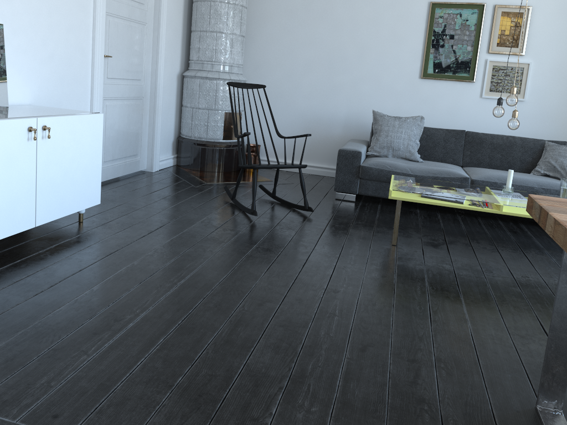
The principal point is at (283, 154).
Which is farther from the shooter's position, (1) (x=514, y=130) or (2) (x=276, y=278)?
(1) (x=514, y=130)

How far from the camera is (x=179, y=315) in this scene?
2110 millimetres

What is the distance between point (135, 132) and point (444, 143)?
3100 mm

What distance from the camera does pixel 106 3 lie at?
409cm

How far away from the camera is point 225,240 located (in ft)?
10.3

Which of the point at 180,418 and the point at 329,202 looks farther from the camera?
the point at 329,202

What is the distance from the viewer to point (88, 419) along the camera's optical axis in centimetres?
144

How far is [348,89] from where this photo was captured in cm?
554

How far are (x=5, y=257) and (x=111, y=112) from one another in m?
2.01

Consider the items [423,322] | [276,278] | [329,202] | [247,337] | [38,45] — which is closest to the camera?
[247,337]

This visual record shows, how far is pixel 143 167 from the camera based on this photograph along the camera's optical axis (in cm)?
503

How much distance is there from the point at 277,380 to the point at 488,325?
1.13 m

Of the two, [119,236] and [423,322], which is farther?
[119,236]

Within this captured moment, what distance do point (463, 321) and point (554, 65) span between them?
3745mm

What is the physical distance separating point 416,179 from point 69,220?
8.80m

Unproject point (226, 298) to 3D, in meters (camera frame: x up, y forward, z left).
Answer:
(-0.68, 2.31, 0.27)

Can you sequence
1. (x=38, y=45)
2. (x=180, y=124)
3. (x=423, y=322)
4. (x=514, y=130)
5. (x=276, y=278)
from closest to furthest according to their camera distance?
1. (x=423, y=322)
2. (x=276, y=278)
3. (x=38, y=45)
4. (x=514, y=130)
5. (x=180, y=124)

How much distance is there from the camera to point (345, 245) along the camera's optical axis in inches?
128

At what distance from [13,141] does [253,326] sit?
1.54 meters

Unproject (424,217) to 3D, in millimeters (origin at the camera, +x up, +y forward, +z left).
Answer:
(-543, 4178, -1208)

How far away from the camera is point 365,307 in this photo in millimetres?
2351

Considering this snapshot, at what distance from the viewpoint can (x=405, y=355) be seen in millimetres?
1951

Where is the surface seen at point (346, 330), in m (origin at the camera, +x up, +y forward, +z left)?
(-0.76, 2.11, -0.27)
